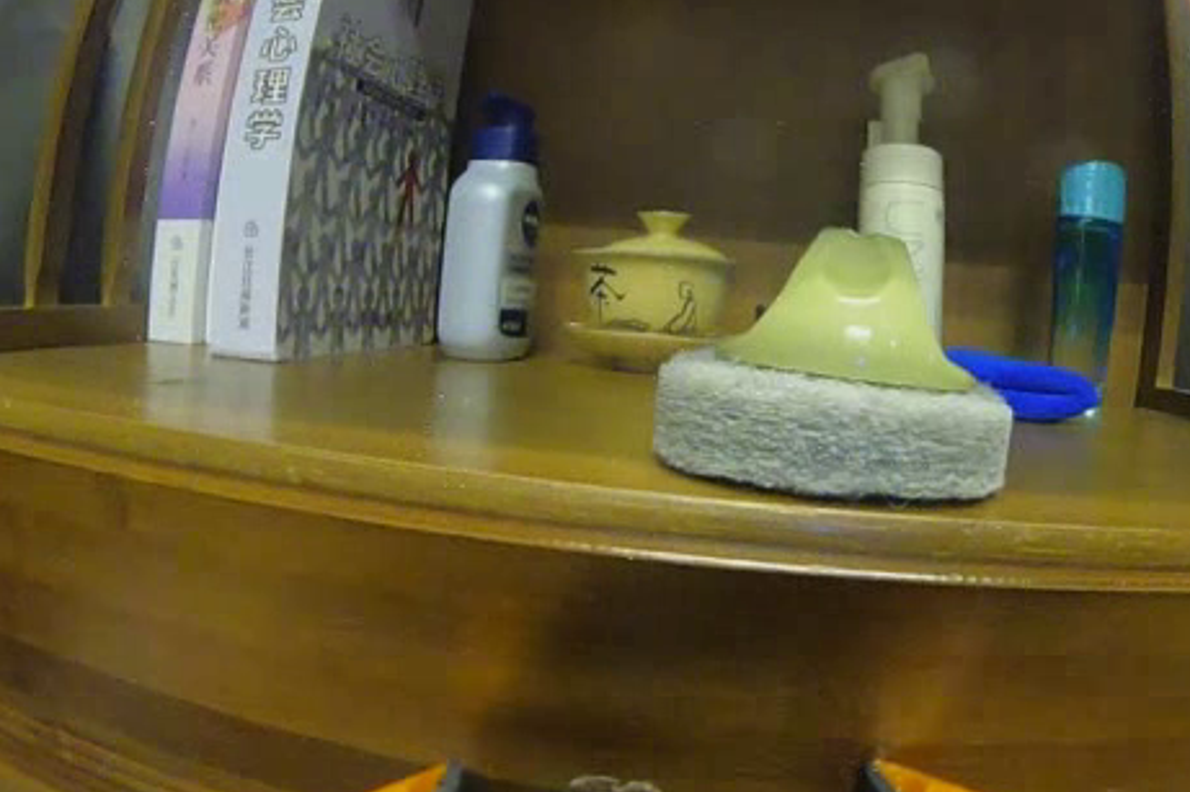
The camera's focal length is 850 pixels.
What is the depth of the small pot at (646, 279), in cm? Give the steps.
Physical size ≈ 6.8 cm
Edge pixels: (576, 274), (729, 274)
Size in pixels = 729 - 576 = 153 px
Distance from the camera = focal length · physical size / size in pixels = 850 · 6.8 / 153 = 37.8 cm
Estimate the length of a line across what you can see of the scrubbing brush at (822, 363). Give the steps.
Physical size ≈ 5.7 cm
Edge pixels: (674, 358), (958, 368)
Size in pixels = √((958 - 674)² + (368 - 358)²) = 284 px
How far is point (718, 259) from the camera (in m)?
0.37
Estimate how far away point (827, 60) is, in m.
0.46
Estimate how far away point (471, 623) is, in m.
0.14
